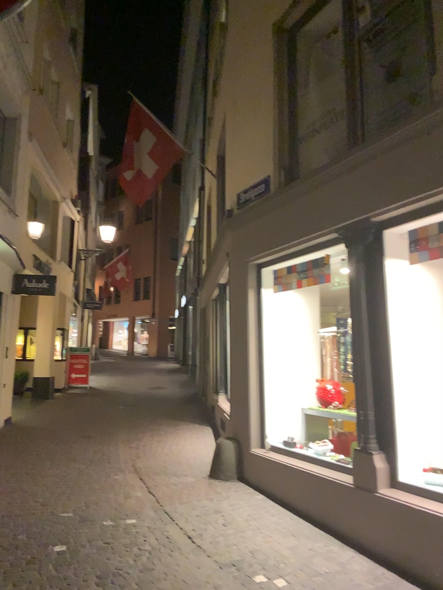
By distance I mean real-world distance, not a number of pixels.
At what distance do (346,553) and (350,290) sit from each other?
2.19 metres

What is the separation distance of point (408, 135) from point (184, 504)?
3.91 m

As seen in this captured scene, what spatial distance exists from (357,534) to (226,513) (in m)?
1.23

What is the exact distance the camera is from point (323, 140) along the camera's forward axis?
4926 millimetres

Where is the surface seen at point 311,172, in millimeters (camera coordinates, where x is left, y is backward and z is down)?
(-907, -4898, -1157)

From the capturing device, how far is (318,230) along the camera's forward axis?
15.9ft

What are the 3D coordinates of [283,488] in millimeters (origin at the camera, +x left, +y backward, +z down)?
(-635, -4926, 2010)

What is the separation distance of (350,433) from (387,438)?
2.62ft

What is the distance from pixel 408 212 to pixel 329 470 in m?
2.44

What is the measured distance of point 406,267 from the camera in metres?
4.37

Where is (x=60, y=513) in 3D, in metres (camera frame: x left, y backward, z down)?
(1.46, -4.45, 2.05)

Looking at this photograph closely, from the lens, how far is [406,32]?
13.3 ft

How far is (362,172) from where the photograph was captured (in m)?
4.28

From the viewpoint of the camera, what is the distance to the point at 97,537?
4012 millimetres

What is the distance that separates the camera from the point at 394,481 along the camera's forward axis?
13.2ft

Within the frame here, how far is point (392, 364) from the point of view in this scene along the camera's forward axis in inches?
169

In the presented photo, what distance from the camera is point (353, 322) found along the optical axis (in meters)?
4.42
